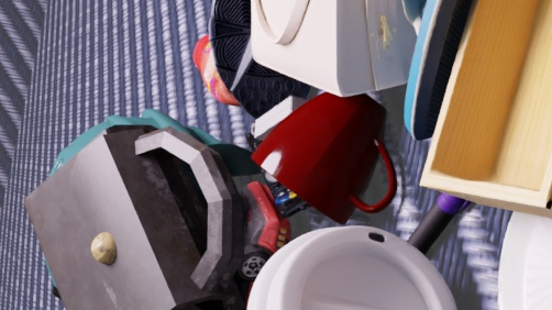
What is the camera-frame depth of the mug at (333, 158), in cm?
74.5
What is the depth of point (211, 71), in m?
1.042
